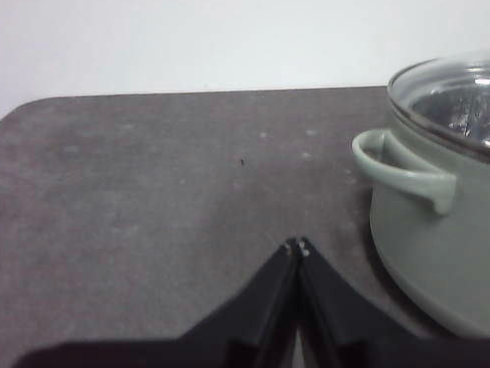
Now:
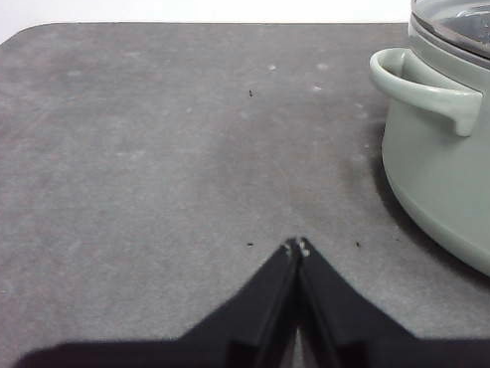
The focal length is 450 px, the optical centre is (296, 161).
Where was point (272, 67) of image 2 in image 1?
[263, 134]
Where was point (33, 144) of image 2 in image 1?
[29, 224]
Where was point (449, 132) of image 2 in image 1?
[430, 210]
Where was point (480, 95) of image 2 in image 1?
[455, 178]
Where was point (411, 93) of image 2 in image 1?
[391, 178]
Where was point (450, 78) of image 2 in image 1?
[427, 160]
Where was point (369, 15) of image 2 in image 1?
[354, 80]
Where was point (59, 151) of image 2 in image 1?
[54, 230]
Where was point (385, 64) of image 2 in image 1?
[366, 146]
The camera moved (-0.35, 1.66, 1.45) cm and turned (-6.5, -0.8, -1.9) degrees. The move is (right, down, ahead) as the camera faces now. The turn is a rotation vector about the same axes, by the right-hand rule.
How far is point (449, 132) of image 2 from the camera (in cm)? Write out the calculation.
Match in image 1: (430, 210)
Lens distortion: small
Corrected for the turn = (430, 210) rotated by (6.5, 0.8, 1.9) degrees = (435, 163)
Shift in y = 163 - 132 = 31 px
Pixels from centre = 163 - 161 = 2 px
Depth = (focal length * move down - pixels from centre * move ahead) / shift = (450 * 1.66 - 2 * 1.45) / 31 = (747 - 2.9) / 31 = 744.1 / 31 = 24.0 cm
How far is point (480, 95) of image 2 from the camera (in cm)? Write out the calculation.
Match in image 1: (455, 178)
Lens distortion: small
Corrected for the turn = (455, 178) rotated by (6.5, 0.8, 1.9) degrees = (463, 132)
Shift in y = 132 - 95 = 37 px
Pixels from centre = 132 - 161 = -29 px
Depth = (focal length * move down - pixels from centre * move ahead) / shift = (450 * 1.66 - (-29) * 1.45) / 37 = (747 - (-42.05)) / 37 = 789.05 / 37 = 21.3 cm
